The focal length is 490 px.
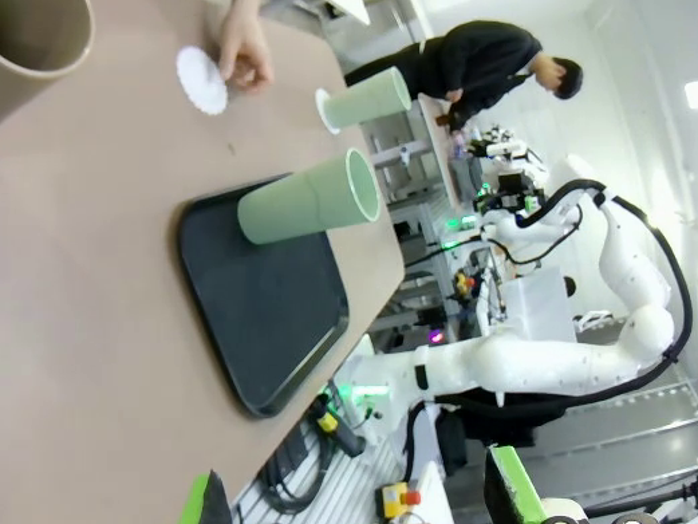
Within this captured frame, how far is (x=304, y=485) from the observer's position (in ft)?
2.721

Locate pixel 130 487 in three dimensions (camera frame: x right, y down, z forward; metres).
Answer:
(-0.181, 0.186, 0.348)

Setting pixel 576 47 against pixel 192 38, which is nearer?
pixel 192 38

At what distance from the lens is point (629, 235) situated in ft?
3.100

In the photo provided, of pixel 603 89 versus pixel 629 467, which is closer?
pixel 629 467

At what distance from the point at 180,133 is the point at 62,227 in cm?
21.2

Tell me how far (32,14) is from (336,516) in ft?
3.174

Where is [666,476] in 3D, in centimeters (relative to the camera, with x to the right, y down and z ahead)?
(242.3, 157.3, 288.1)

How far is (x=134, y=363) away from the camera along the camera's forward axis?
0.393 m

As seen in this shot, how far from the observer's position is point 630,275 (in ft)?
3.049

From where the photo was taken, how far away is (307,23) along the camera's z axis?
11.526ft

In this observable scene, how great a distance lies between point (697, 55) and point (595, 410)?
3.094 meters

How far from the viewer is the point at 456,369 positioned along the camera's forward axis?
101.2 cm

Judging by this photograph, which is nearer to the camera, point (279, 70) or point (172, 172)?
point (172, 172)

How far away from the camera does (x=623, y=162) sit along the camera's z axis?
4199 millimetres

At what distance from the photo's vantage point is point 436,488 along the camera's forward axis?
1.292 metres

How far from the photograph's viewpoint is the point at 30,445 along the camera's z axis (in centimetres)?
27.7

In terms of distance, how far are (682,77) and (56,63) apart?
385.4 centimetres

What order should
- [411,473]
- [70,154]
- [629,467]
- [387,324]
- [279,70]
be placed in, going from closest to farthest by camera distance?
[70,154]
[279,70]
[411,473]
[387,324]
[629,467]

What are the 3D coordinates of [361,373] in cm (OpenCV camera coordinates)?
(2.8, 25.0, 108.0)

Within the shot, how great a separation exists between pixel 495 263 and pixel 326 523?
242.8 centimetres

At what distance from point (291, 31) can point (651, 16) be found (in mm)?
3411

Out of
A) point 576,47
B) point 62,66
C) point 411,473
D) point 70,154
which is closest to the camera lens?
point 62,66
